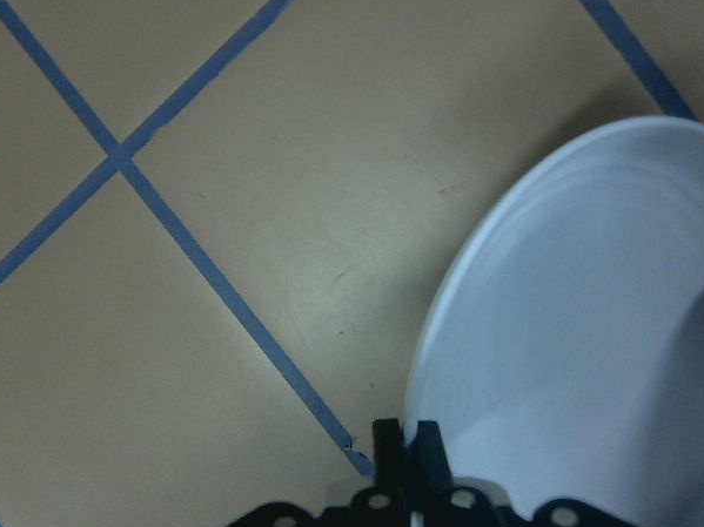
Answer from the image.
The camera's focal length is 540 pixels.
Q: Taking depth into account, what's the distance between the spot at x=82, y=362 and the spot at x=12, y=9?
A: Roughly 20.2 centimeters.
Q: If I'm looking through this camera, how far away is the spot at x=76, y=74?
A: The spot at x=76, y=74 sits about 29.9 centimeters away.
Q: How far does the spot at x=155, y=148 lie from the point of view of this shot?
A: Close to 29.8 centimeters.
Q: What distance separates the spot at x=165, y=371 from the camera?
A: Estimated at 31.9 centimeters.
Q: Along the viewing direction, how far away is the spot at x=676, y=67?
A: I'd estimate 24.5 centimeters.
